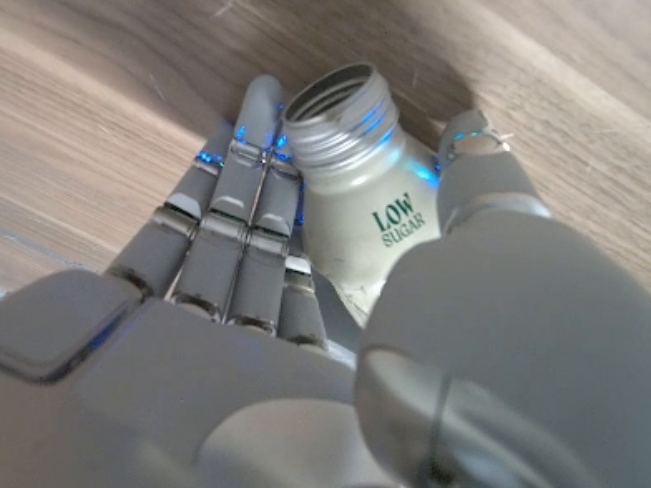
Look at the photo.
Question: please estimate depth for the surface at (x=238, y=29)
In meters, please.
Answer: It's about 0.115 meters away.

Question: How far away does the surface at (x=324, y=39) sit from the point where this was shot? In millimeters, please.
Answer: Its depth is about 113 millimeters.

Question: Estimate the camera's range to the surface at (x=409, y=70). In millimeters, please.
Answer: The depth is 117 millimeters.

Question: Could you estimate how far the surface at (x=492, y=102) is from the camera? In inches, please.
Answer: 4.7 inches.

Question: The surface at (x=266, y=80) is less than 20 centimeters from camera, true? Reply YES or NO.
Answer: YES.

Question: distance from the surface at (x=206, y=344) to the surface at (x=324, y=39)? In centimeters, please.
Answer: Estimated: 9.2 centimeters.

